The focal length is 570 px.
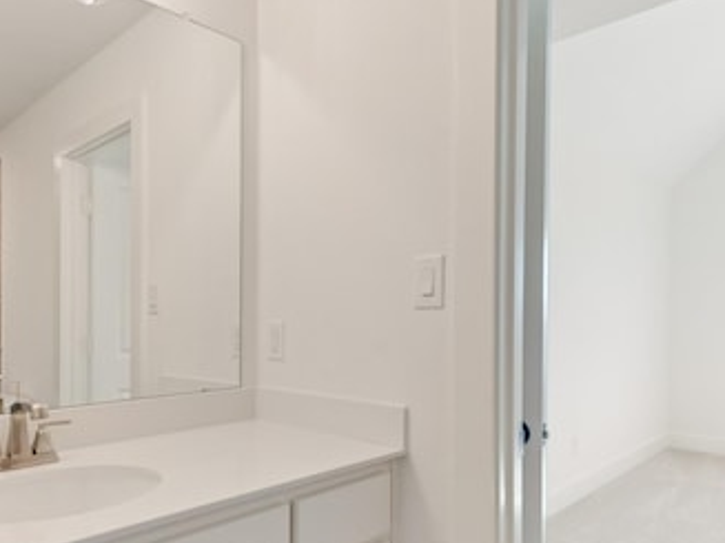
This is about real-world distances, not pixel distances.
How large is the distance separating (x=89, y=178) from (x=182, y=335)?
1.72 feet

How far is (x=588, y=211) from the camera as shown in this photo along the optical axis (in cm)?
411

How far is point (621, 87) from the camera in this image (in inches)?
145

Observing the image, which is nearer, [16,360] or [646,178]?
[16,360]

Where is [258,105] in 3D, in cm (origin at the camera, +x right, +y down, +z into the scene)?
(-35, -52, 184)

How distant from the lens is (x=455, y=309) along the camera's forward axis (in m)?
1.32

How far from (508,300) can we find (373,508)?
1.84ft

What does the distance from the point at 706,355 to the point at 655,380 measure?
0.57 meters

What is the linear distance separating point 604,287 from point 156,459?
375cm

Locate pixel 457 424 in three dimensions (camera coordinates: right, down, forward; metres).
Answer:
(0.20, 0.34, 1.28)

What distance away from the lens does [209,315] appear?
5.64 ft

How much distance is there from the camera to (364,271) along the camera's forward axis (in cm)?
150

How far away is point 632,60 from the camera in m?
3.53

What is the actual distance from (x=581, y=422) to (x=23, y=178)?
143 inches

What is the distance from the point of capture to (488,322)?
49.5 inches

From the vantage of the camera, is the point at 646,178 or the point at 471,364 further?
the point at 646,178

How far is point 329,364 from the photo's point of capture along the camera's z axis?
156 cm

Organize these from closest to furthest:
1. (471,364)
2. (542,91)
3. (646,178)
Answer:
(471,364) < (542,91) < (646,178)

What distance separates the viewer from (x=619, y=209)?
15.1 feet

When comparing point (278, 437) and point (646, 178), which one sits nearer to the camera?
point (278, 437)

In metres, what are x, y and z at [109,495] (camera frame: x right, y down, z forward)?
(-0.57, 0.51, 1.18)

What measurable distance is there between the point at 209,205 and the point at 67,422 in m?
0.78

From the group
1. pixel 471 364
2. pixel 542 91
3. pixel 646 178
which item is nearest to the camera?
pixel 471 364
